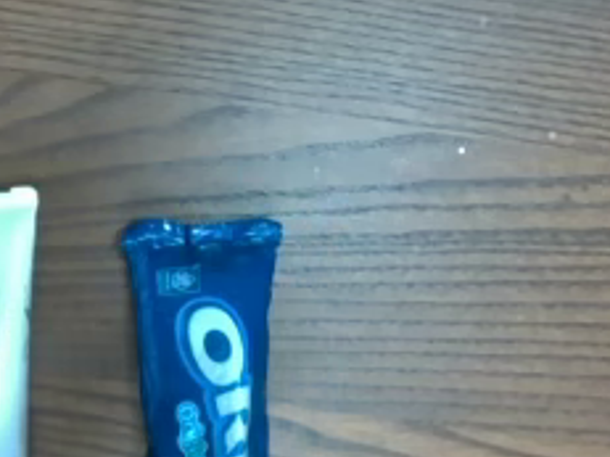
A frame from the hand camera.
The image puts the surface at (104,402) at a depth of 14in.
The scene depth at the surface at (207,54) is 14in.
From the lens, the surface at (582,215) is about 15in away.
